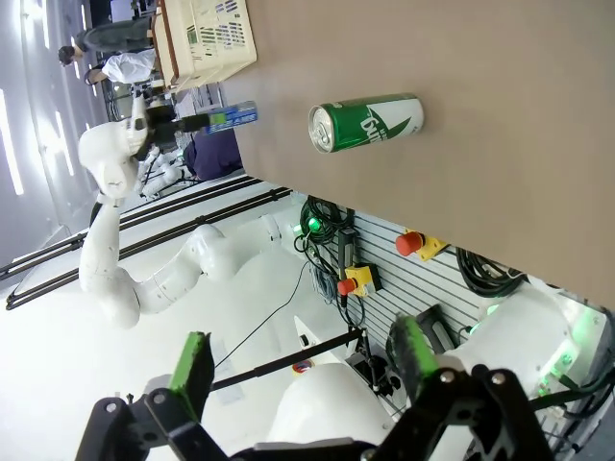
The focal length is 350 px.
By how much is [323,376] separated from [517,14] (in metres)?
0.431

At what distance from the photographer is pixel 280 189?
1.846 m

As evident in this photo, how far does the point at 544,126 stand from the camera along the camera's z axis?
0.824 feet

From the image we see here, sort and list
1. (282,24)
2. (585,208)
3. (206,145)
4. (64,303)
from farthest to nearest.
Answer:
(206,145)
(64,303)
(282,24)
(585,208)

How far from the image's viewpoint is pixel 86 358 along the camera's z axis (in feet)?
4.797

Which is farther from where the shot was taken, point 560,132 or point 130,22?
point 130,22

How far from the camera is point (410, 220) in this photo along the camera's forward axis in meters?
0.482

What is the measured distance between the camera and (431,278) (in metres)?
0.687

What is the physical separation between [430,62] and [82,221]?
5.181 metres

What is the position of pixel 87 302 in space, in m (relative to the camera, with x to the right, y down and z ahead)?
(-1.118, 0.331, 1.512)

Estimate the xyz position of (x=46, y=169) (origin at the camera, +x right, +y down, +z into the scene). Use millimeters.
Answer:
(-3156, -827, 3329)

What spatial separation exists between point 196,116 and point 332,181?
35.7 cm

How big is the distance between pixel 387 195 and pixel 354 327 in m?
0.717

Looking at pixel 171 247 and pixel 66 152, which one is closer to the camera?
pixel 171 247

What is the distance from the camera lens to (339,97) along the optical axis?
53.1 centimetres

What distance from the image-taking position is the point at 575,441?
1.359 ft

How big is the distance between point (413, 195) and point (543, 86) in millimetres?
244

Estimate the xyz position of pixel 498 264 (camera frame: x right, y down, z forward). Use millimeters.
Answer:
(307, 43, 495)

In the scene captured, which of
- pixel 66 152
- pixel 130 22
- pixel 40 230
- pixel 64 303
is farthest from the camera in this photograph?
pixel 66 152

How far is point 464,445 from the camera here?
321mm

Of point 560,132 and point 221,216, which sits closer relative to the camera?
point 560,132

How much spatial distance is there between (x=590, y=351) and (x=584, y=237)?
9.75 inches

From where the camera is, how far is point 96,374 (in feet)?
4.811
